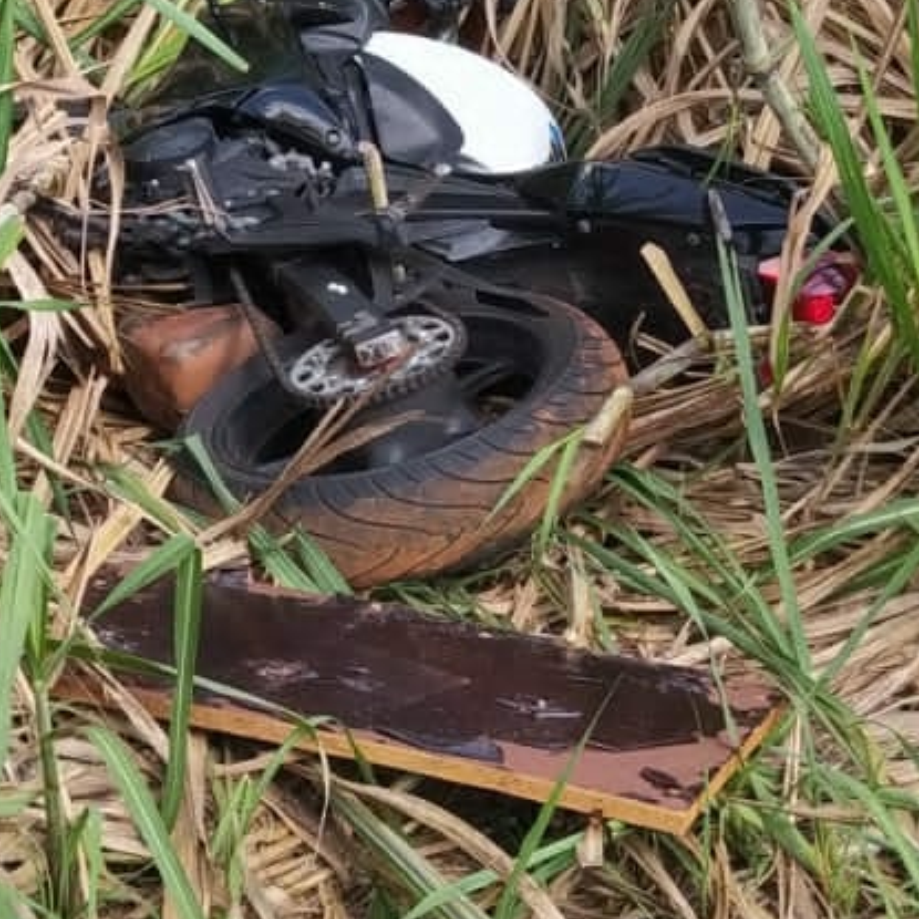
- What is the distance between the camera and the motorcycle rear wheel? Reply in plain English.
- 12.9 feet or so.
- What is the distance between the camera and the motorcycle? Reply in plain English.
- 13.5 feet or so.
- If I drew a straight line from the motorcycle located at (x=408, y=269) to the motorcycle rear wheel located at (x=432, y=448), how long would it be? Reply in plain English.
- Somewhere around 1.0 feet.
